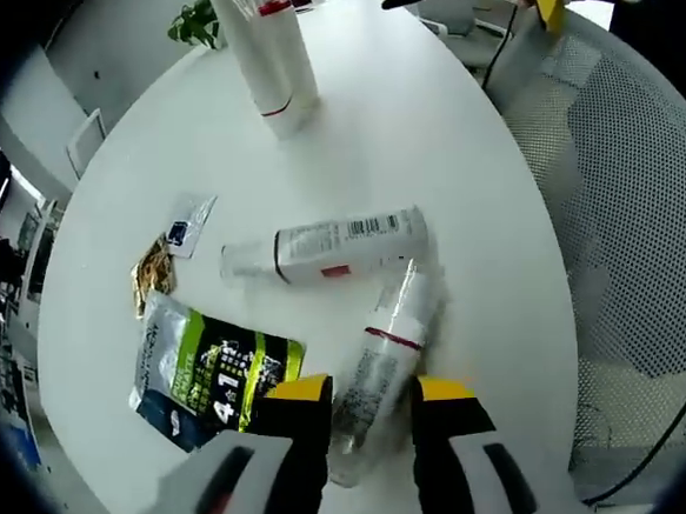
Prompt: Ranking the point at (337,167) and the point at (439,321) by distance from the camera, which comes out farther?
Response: the point at (337,167)

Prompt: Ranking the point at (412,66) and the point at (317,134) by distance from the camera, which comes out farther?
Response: the point at (412,66)

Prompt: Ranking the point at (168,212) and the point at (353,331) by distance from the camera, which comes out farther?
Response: the point at (168,212)

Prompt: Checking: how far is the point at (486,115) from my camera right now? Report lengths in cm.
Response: 19.5 centimetres

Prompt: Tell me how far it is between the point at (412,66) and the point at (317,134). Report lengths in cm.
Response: 18.7 centimetres

